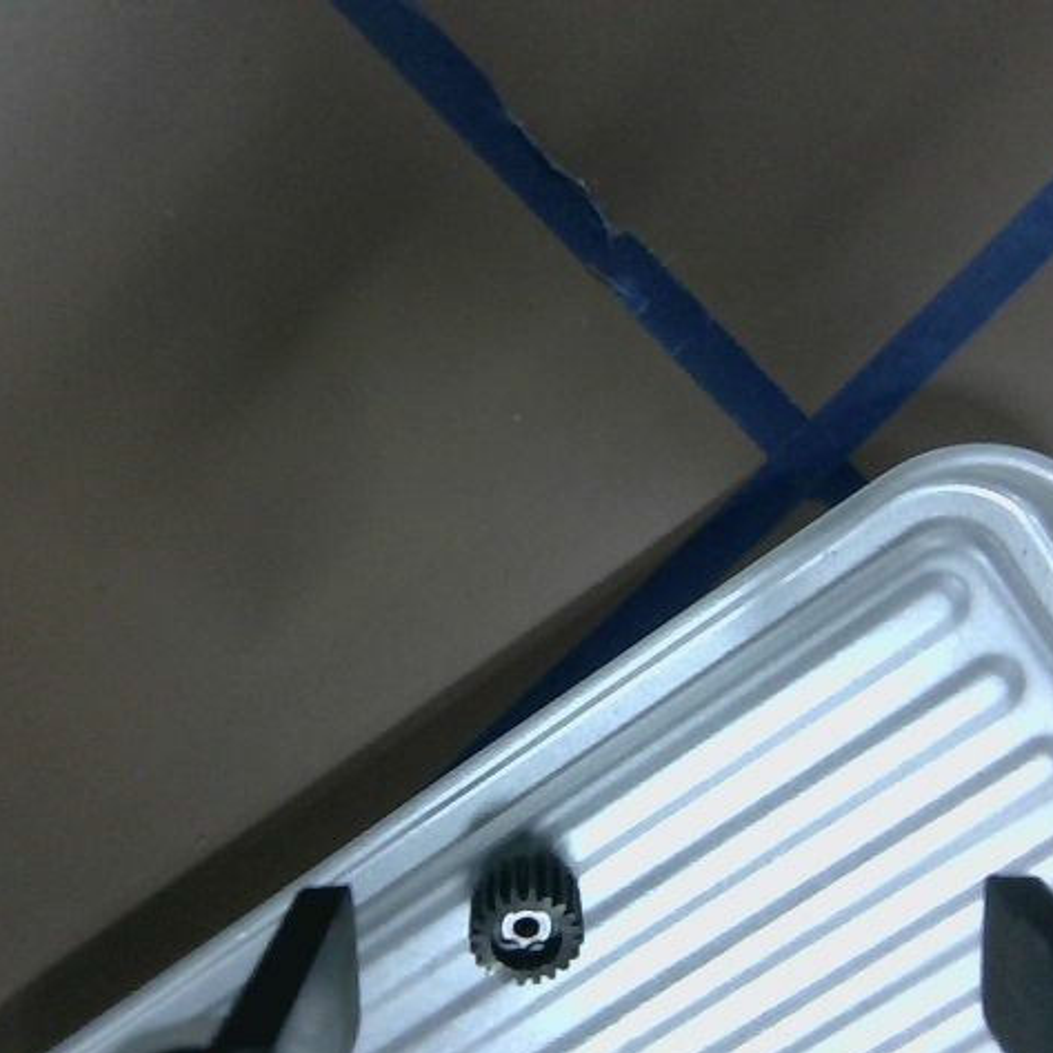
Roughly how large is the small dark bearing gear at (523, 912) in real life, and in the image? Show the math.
Actual span ≈ 2.4 cm
Endpoints: (517, 851), (531, 981)
Apparent span = √((531 − 517)² + (981 − 851)²) = 131 px
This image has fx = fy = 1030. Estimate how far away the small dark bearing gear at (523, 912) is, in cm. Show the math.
Distance = focal length × actual span ÷ apparent span = 1030 × 2.4 ÷ 131 = 18.9 cm
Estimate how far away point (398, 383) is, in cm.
18.5
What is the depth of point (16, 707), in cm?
19.8
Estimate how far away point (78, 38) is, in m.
0.173
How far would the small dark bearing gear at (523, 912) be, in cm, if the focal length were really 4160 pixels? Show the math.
Distance = focal length × actual span ÷ apparent span = 4160 × 2.4 ÷ 131 = 76.2 cm
